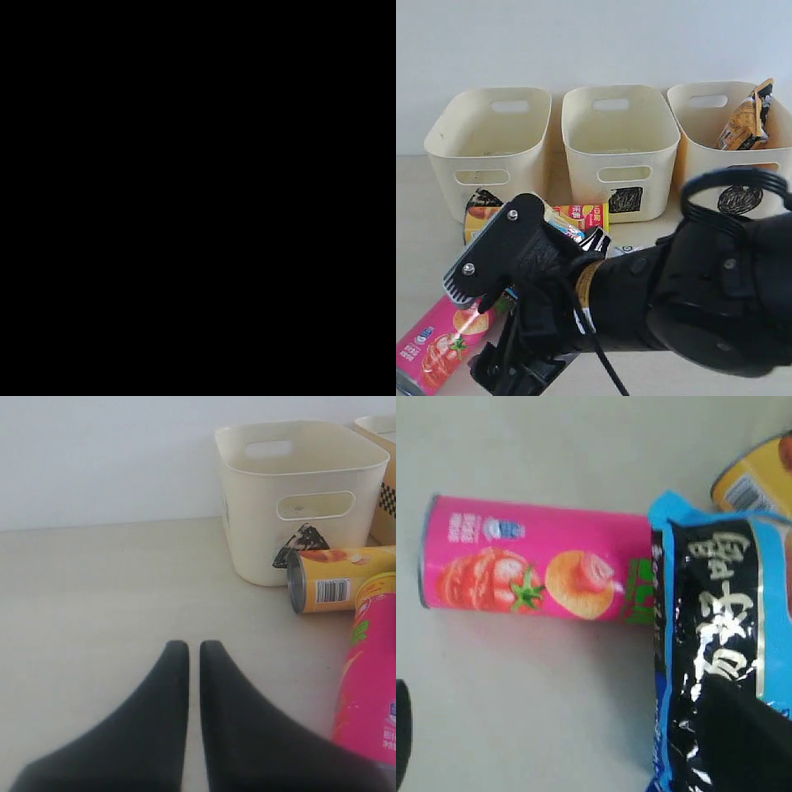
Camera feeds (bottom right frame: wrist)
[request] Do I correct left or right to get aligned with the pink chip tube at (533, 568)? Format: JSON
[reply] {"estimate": "left"}
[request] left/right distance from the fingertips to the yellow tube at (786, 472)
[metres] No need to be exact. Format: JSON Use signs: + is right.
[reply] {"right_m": 0.15}
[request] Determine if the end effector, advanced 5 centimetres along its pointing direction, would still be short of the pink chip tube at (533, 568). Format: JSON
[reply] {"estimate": true}
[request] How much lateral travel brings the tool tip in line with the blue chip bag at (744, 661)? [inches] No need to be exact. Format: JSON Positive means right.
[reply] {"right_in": 3}
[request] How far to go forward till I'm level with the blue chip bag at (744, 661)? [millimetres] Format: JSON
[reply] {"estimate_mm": 72}
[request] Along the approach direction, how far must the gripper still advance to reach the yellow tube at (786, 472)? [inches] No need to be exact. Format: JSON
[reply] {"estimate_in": 7}
